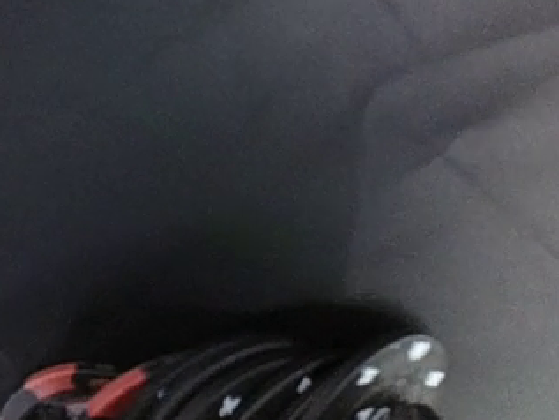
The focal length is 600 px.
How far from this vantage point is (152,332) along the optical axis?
9.7 cm

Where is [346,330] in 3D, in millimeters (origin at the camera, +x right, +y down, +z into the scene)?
(11, 20, 100)

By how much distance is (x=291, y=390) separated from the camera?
8.7cm

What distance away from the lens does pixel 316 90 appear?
86 millimetres

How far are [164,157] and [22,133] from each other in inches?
0.87

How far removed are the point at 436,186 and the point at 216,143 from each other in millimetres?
35

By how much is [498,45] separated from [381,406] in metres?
0.059

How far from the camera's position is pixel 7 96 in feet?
0.266

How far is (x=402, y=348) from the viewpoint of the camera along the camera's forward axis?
0.091 meters

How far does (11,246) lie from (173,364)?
0.032 metres

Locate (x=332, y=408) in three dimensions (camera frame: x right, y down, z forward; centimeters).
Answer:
(0.8, 3.0, 8.7)

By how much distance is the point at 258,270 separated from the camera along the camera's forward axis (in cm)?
9.5

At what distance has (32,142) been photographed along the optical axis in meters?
0.084

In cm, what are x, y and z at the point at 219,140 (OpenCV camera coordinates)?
(-0.9, -1.0, 8.7)

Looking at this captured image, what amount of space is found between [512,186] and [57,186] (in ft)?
0.238

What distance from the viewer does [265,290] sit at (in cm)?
9.6

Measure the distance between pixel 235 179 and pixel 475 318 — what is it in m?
0.050

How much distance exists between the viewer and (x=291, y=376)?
0.283ft
